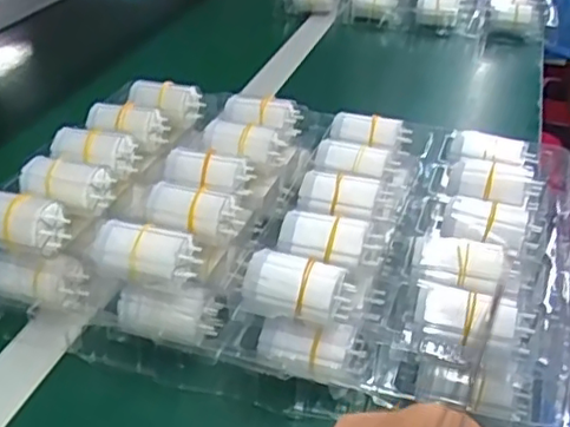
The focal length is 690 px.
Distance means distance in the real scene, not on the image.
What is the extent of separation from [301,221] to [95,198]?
0.493 ft

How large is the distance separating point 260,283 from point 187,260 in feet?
0.169

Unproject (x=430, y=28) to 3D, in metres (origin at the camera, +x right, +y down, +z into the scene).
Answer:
(0.211, -0.267, 1.022)

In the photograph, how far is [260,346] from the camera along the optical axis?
16.62 inches

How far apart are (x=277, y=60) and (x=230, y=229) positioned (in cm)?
72.1

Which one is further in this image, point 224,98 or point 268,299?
point 224,98

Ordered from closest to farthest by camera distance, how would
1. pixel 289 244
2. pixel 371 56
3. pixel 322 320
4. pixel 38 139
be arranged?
1. pixel 322 320
2. pixel 289 244
3. pixel 371 56
4. pixel 38 139

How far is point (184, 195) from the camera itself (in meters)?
0.473

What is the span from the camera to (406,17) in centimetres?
103.1

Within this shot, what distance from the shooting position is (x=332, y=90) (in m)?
1.146

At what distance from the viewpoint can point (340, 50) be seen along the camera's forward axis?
1078 mm

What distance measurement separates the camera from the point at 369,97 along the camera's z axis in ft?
3.729

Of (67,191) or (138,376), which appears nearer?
(138,376)

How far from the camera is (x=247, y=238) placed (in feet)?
1.741

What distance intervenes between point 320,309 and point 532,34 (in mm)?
745

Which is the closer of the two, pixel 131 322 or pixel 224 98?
pixel 131 322

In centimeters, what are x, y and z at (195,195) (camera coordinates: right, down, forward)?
(-6.0, -1.2, 46.6)

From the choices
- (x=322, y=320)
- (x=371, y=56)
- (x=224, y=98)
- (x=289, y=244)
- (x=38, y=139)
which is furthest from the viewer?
(x=38, y=139)

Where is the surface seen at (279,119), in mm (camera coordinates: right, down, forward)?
(-5, -78, 585)

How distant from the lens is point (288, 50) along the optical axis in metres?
1.119

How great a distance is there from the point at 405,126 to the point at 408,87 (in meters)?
0.529

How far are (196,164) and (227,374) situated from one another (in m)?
0.167

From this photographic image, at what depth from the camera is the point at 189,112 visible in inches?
24.16
